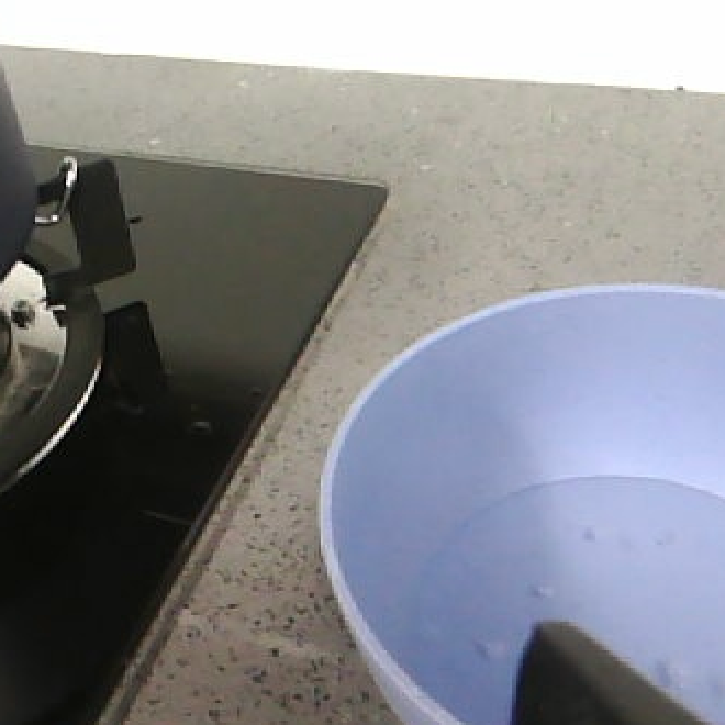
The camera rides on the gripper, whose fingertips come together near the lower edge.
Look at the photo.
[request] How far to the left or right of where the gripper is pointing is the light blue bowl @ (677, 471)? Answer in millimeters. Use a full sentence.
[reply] Laterally, the light blue bowl @ (677, 471) lies away from the gripper tips by 125 mm right.
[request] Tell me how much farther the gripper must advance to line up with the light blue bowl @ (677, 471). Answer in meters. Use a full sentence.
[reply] The approach-axis offset between the TCP and the light blue bowl @ (677, 471) is 0.176 m.
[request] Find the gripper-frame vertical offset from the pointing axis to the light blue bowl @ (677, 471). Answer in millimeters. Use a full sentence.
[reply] The TCP, moving up or down in the end effector's frame to center on the light blue bowl @ (677, 471), needs to go 49 mm down.
